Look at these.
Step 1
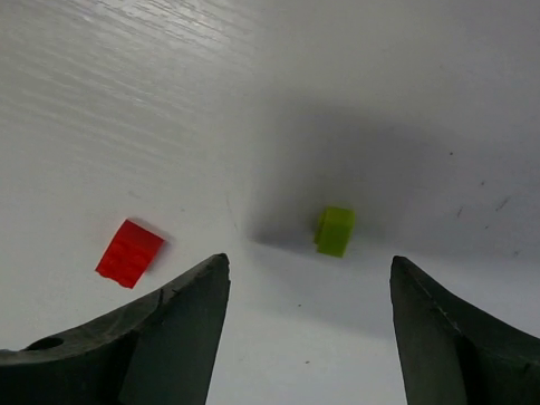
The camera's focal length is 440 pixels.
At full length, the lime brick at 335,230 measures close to two centimetres.
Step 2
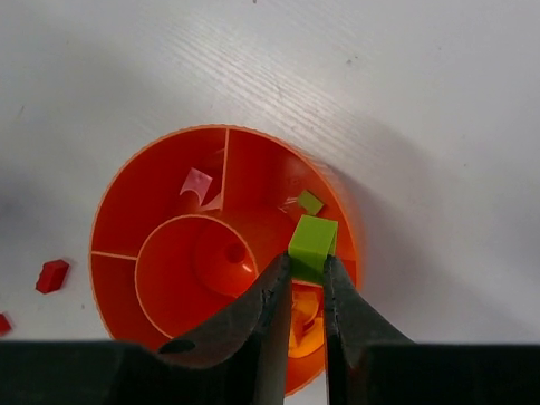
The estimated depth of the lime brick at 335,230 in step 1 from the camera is fifteen centimetres.
